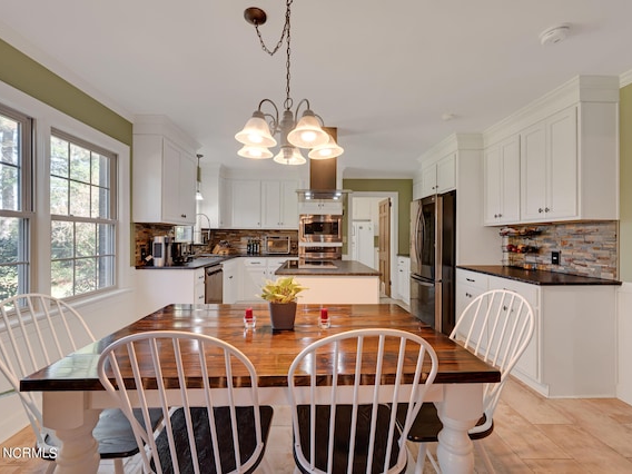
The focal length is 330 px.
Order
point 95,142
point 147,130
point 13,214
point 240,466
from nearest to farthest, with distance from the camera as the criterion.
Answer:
1. point 240,466
2. point 13,214
3. point 95,142
4. point 147,130

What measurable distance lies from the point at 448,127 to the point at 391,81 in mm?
1309

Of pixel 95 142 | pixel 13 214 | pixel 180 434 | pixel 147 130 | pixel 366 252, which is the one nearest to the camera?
pixel 180 434

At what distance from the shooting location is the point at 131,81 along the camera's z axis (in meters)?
2.56

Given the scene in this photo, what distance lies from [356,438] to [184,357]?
2.26 ft

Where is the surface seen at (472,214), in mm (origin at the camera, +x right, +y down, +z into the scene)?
(1766, -257, 3721)

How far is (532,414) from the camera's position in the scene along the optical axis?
2.21m

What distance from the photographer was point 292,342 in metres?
1.36

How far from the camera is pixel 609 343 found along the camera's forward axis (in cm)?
242

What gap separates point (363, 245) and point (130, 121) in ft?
17.9

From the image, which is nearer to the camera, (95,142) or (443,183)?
(95,142)

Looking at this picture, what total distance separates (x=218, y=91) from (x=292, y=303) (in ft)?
6.66

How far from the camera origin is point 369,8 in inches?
67.4

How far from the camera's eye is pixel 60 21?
1843 millimetres

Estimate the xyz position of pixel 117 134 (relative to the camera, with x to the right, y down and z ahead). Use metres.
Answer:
(-1.86, -0.96, 3.07)

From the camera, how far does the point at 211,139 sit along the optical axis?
4011 mm

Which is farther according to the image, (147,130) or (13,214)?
(147,130)

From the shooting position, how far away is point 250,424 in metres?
1.30

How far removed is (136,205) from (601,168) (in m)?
4.04

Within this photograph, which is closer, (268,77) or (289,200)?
(268,77)

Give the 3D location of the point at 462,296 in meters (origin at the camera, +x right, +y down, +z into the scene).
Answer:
(1.58, 0.64, 3.56)

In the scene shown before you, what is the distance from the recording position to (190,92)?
2.73m

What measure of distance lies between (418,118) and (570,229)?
66.3 inches
